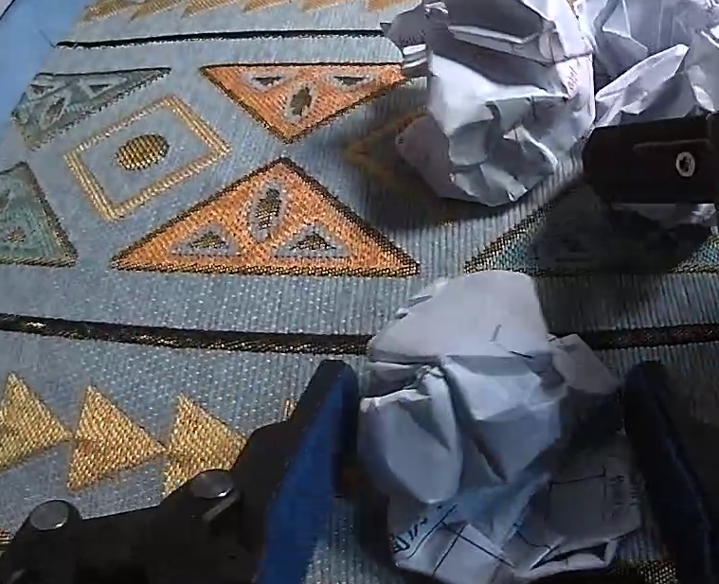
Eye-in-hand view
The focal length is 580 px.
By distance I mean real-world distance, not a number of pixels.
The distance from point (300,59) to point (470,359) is 14.6cm.
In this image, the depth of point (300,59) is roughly 20.3cm.
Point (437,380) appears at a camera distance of 10.1cm.
